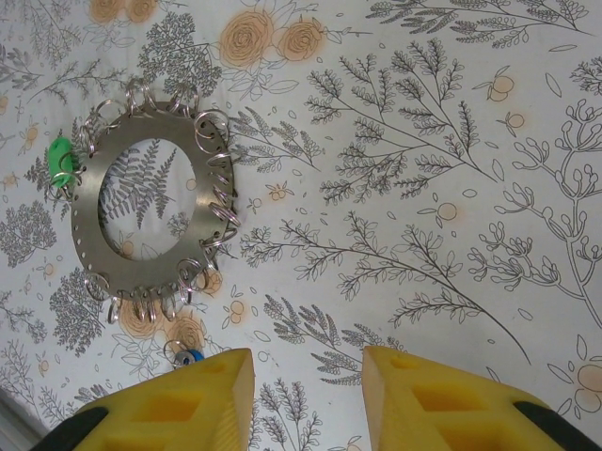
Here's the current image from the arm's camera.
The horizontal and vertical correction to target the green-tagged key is 19.3 centimeters left and 0.4 centimeters up.
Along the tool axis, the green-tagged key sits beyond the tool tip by 21.9 centimeters.
